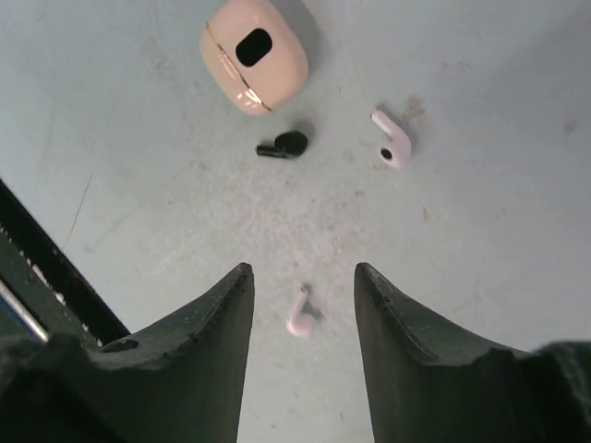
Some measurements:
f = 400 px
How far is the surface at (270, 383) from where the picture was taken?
11.5 in
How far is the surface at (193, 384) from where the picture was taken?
2.8 in
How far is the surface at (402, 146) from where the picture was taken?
7.7 in
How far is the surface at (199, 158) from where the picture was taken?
9.5 in
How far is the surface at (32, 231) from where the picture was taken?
12.2 in
